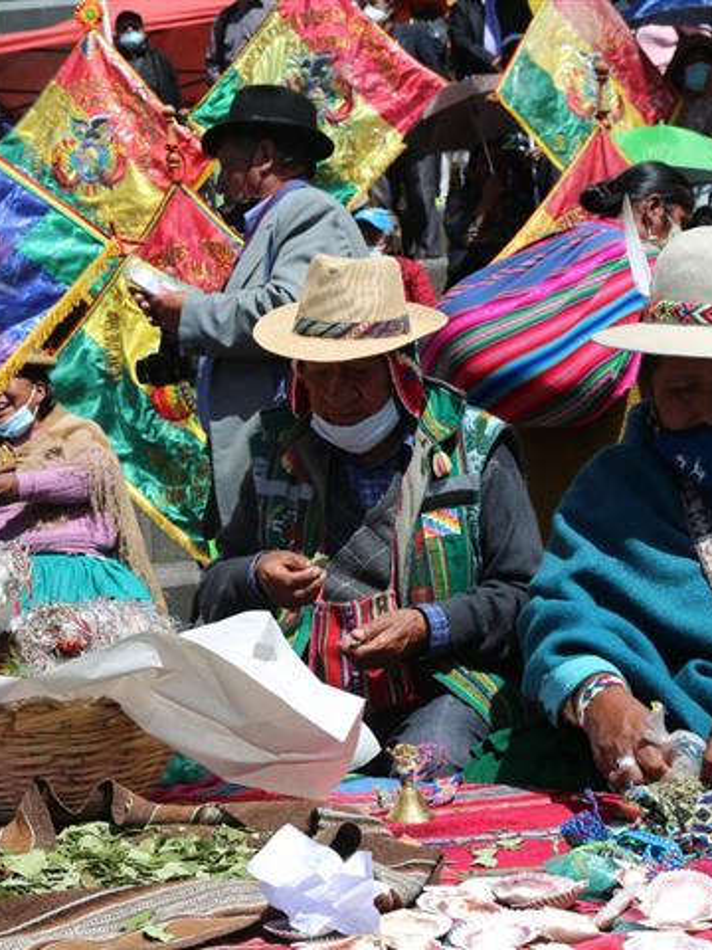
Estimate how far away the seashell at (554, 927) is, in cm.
237.5
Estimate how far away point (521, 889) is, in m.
2.507
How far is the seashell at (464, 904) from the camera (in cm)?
247.9
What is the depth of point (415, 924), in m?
2.379
